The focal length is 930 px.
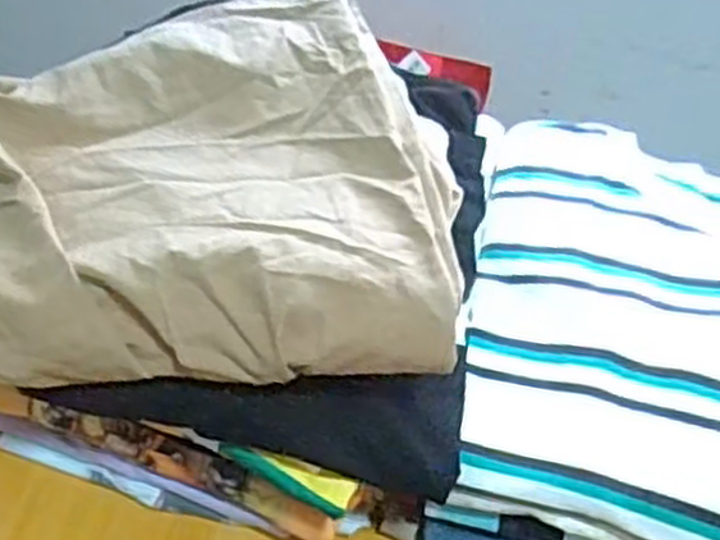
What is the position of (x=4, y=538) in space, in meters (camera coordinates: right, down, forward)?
(-0.190, 0.143, 0.468)

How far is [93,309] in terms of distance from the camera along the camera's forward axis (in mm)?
386

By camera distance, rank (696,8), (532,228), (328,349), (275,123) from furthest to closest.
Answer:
(696,8) → (532,228) → (275,123) → (328,349)

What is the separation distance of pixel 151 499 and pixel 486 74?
2.226 ft

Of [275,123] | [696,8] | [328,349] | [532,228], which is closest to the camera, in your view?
[328,349]

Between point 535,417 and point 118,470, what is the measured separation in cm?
22.4

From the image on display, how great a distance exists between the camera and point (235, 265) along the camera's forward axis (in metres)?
0.38

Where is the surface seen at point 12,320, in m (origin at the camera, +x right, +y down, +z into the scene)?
(-0.149, 0.021, 0.383)

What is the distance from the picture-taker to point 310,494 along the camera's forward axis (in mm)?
426

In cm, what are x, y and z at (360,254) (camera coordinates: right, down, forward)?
(-0.1, -0.6, 38.6)

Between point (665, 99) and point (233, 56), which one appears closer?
point (233, 56)

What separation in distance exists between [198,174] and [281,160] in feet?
0.13

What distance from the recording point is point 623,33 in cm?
110.9

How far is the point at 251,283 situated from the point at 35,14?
2.895ft

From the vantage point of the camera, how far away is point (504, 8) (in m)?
1.11

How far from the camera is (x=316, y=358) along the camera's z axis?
0.38m

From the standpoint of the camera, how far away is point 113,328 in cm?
39.0

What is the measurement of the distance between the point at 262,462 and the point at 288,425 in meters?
0.02

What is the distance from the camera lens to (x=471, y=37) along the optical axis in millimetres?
1135

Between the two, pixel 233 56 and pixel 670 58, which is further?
pixel 670 58

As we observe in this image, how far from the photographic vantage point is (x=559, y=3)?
1104 millimetres

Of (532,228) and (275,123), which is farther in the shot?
(532,228)

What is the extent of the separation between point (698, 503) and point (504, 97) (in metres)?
0.81
